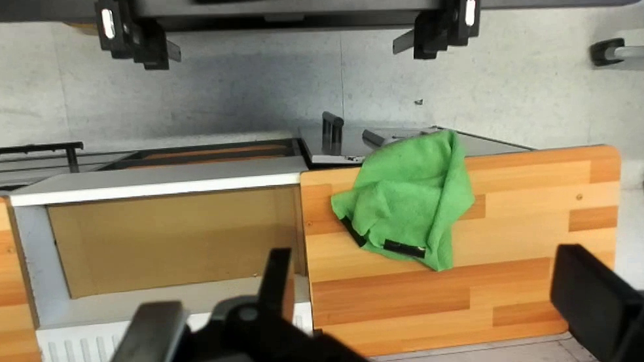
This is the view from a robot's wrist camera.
[INFO] width across the towel: 13 cm
